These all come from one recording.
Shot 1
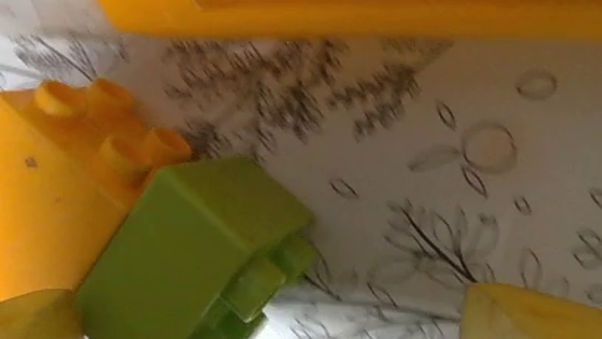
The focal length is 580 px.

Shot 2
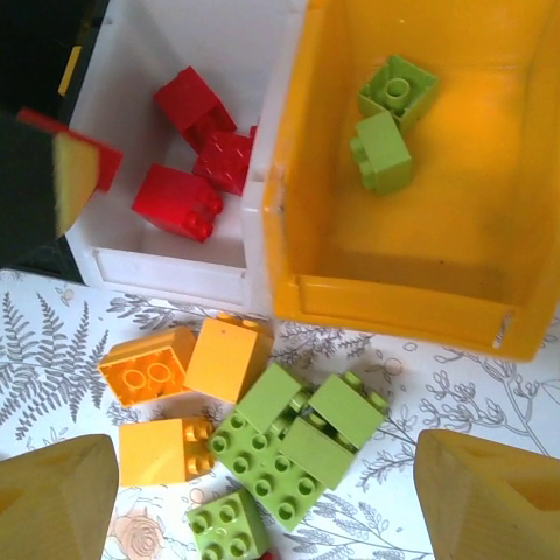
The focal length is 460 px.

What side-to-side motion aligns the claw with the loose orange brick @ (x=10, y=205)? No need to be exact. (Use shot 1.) left 4 cm
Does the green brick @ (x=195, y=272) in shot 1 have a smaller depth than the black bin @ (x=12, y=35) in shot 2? yes
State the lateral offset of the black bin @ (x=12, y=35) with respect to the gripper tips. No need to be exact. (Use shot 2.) left 18 cm
